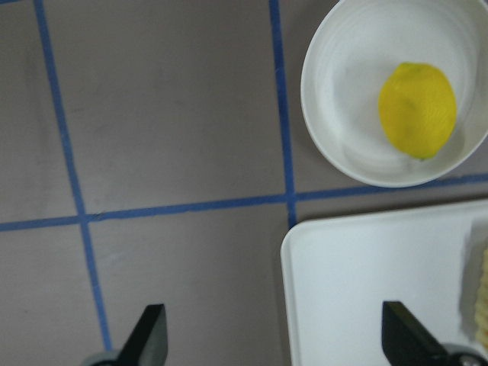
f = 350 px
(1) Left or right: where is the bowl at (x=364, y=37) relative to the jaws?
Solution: right
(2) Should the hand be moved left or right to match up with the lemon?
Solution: right
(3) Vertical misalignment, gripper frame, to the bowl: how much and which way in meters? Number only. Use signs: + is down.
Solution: -0.180
